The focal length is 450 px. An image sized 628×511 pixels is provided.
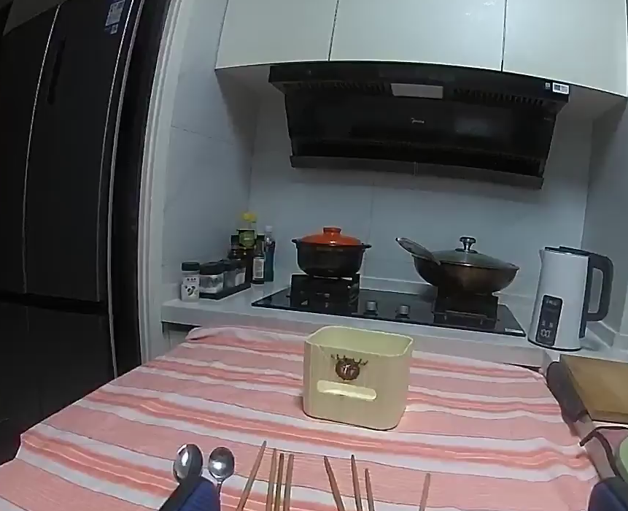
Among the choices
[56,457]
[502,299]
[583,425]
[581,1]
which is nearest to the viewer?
[56,457]

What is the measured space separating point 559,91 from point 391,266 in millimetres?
858

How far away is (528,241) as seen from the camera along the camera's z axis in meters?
1.47

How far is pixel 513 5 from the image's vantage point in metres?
1.09

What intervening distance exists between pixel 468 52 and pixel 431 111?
0.846 ft

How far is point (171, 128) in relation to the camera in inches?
47.13

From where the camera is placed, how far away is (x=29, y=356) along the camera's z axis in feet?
4.50

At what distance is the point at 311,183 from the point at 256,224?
0.26 m

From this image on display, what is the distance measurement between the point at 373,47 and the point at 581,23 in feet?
2.05

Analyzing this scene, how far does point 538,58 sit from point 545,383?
907 millimetres

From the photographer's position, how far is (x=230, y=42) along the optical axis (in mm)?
1350

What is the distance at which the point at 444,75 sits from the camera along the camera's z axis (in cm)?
118.0

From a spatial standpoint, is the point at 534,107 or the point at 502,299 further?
the point at 502,299

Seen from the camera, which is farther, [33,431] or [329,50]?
[329,50]

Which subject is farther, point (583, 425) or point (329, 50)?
point (329, 50)

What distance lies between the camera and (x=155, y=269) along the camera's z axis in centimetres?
119.9

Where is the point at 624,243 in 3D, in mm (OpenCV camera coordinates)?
(825, -69, 1003)

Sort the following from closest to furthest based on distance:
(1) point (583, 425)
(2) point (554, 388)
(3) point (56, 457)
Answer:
(3) point (56, 457) → (1) point (583, 425) → (2) point (554, 388)

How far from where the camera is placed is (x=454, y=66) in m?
1.17

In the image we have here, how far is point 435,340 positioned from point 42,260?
1.27 meters

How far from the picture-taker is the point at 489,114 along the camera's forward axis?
1.31m

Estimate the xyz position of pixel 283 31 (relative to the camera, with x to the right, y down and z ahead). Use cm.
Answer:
(-12.5, -71.3, 129.6)

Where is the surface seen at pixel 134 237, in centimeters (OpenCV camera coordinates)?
(-49.1, -6.5, 115.9)
